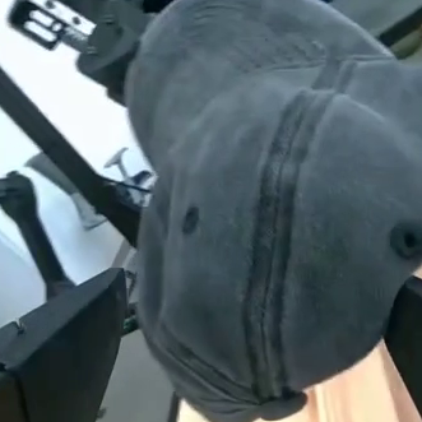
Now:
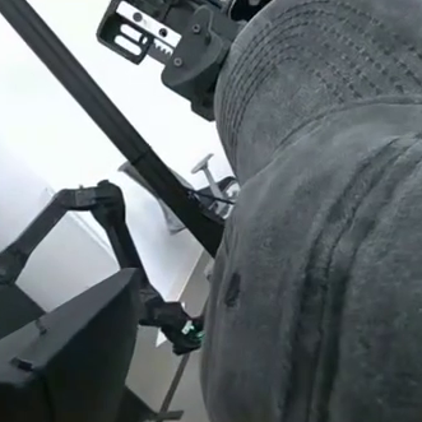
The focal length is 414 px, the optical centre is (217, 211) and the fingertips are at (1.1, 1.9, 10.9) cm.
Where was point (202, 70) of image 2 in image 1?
[115, 58]
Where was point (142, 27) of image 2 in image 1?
[54, 14]
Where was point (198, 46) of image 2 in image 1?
[111, 36]
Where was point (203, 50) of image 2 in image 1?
[116, 40]
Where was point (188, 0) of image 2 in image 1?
out of view
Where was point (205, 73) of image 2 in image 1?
[119, 61]
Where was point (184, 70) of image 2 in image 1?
[98, 58]
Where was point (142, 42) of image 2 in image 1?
[54, 29]
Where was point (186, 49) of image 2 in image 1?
[100, 37]
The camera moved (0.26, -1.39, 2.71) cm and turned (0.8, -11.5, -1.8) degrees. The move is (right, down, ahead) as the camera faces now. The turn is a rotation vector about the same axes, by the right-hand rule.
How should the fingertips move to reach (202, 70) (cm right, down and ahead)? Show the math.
Match in image 1: (115, 58)
Lens distortion: small
With the camera's turn undone = (115, 58) rotated by (-0.8, 11.5, 1.8) degrees = (205, 67)
Parallax in x = 205 - 202 = 3 px, too small to triangulate
Depth by eye ~ 24.8 cm
Right of the camera = (x - centre x) * depth / focal length = (202 - 217) * 24.8 / 414 = -0.9 cm
Down from the camera = (y - centre y) * depth / focal length = (70 - 211) * 24.8 / 414 = -8.4 cm
From the fingertips = (right, down, depth) - fingertips = (-0.9, -8.4, 24.8) - (1.1, 1.9, 10.9) = (-2.0, -10.3, 13.9) cm
Would closing now pinch that exact spot? no
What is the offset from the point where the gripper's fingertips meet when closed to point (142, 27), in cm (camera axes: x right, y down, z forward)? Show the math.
Match in image 1: (54, 14)
Lens distortion: small
With the camera's turn undone = (54, 14) rotated by (-0.8, 11.5, 1.8) degrees = (150, 28)
Parallax in x = 150 - 142 = 8 px, too small to triangulate
Depth by eye ~ 29.1 cm
Right of the camera ~ -5.3 cm
Down from the camera ~ -13.1 cm
From the fingertips = (right, down, depth) - fingertips = (-5.3, -13.1, 29.1) - (1.1, 1.9, 10.9) = (-6.4, -15.0, 18.2) cm
Would closing now pinch that exact spot? no
